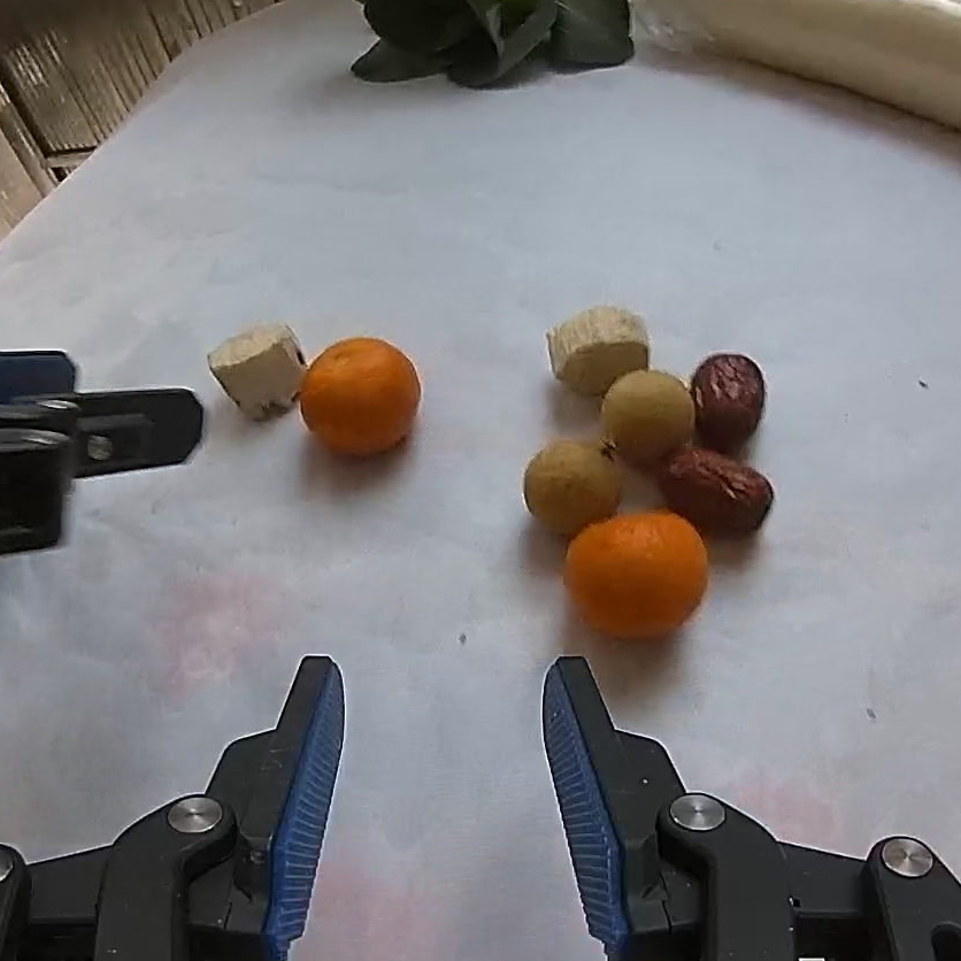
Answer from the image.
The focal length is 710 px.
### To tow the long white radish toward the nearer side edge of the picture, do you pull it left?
no

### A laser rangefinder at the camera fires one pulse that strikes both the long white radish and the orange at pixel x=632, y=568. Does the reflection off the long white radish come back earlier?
no

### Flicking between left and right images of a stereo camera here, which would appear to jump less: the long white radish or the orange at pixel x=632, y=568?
the long white radish

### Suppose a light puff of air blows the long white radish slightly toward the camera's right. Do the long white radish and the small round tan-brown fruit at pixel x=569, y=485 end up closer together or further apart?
further apart

